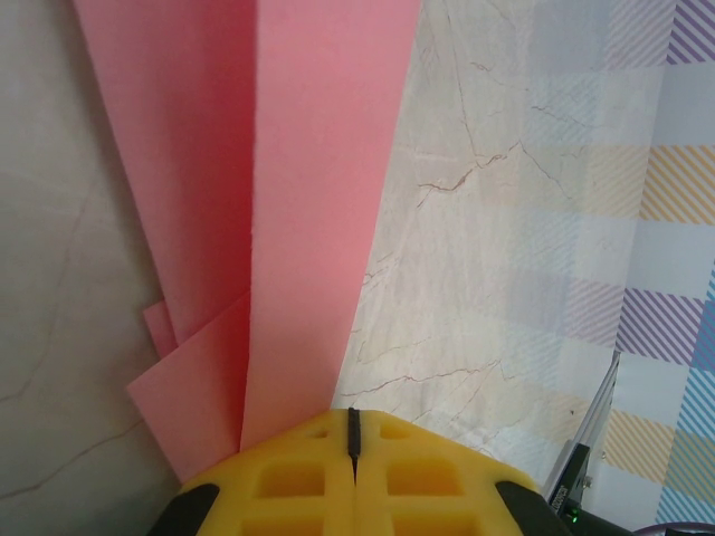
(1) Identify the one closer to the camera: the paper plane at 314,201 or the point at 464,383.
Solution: paper plane at 314,201
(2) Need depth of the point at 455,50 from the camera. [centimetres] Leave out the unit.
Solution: 10.8
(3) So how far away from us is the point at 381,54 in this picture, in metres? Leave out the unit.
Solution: 0.079
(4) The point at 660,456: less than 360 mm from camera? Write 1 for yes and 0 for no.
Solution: 0
